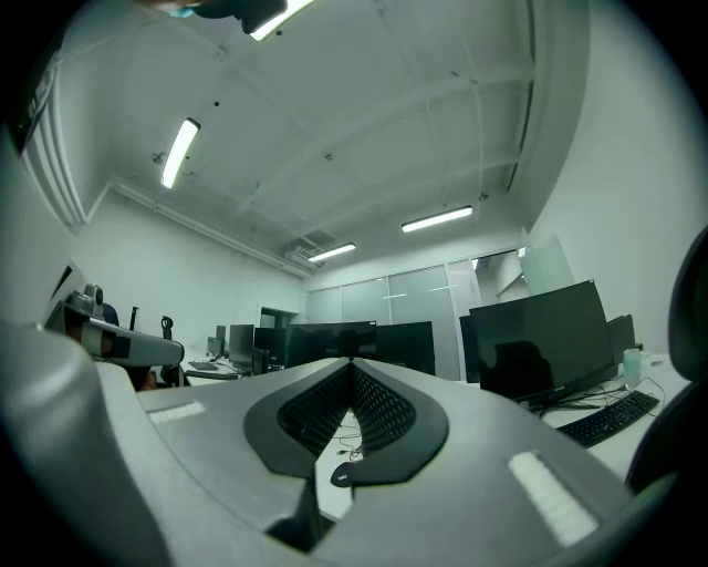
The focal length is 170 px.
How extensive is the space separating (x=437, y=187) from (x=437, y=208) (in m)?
0.50

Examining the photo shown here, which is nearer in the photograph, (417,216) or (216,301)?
(216,301)

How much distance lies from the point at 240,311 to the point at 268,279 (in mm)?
1010

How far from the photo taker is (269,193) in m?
2.65

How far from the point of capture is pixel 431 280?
2.90 meters

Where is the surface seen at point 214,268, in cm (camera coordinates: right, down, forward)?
(-274.0, -19.7, 270.1)

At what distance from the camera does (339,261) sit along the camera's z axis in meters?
4.17

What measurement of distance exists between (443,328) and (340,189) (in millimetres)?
2984

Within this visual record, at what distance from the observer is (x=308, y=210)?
10.553ft

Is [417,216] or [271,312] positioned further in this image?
[271,312]

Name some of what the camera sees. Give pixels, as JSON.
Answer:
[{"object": "mouse", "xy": [341, 475]}]

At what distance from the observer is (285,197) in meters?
2.81

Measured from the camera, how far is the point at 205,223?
2.28 metres

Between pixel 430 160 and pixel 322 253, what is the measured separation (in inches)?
101.92

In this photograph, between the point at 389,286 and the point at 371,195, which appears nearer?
the point at 371,195

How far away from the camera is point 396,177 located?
8.275 feet

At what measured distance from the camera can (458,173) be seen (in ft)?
7.03

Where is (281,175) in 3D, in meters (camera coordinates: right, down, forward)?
(-1.080, -1.523, 2.133)
